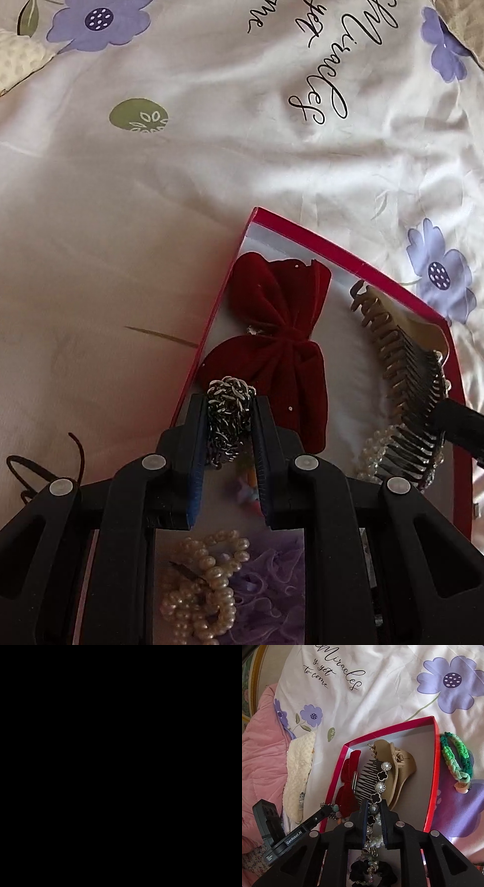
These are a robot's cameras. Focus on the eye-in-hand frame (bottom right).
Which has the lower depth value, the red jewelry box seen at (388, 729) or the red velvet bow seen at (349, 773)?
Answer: the red jewelry box
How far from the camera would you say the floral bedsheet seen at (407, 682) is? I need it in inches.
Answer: approximately 7.3 inches
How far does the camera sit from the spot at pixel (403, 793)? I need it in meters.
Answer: approximately 0.133 meters
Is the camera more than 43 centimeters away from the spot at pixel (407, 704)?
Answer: no
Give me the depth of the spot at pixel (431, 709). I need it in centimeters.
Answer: approximately 15.4 centimeters
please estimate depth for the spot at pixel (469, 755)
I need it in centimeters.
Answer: approximately 9.0 centimeters
